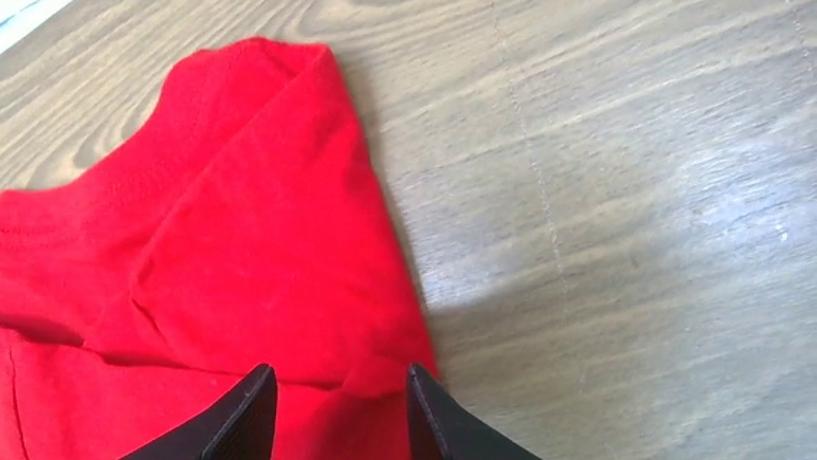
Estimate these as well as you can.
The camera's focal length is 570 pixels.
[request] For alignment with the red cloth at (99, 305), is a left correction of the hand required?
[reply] Yes
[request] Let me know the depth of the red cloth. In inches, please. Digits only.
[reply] 9.3
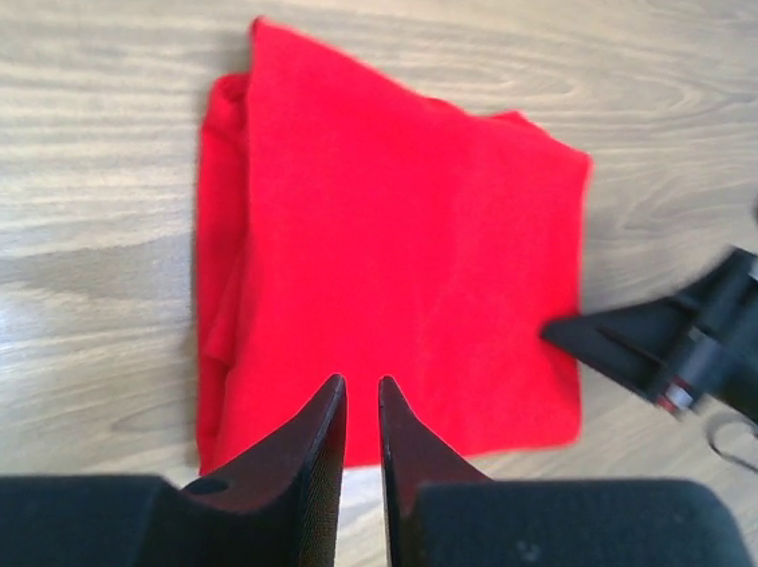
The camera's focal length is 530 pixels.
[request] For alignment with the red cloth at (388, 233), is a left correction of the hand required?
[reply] No
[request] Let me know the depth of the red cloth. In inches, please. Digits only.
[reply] 11.4
